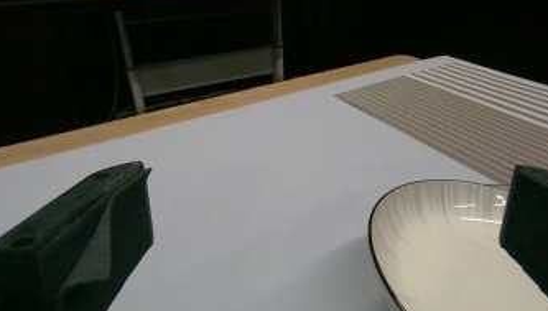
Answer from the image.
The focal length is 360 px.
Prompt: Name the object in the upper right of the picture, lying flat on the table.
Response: A striped placemat

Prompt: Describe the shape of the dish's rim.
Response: Curved and rounded

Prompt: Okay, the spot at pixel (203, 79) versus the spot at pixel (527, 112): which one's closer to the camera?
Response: Between the spot at pixel (203, 79) and the spot at pixel (527, 112), the one that comes first in depth is the spot at pixel (527, 112).

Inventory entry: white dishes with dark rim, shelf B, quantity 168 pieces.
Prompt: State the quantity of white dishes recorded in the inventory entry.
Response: The inventory entry records 168 pieces.

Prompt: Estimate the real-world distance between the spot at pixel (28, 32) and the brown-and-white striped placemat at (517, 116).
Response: The distance separating the spot at pixel (28, 32) and the brown-and-white striped placemat at (517, 116) is roughly 1.555 m.

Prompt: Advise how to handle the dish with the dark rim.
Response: Grip it gently by the rim and keep it level, as it may chip or break if dropped.

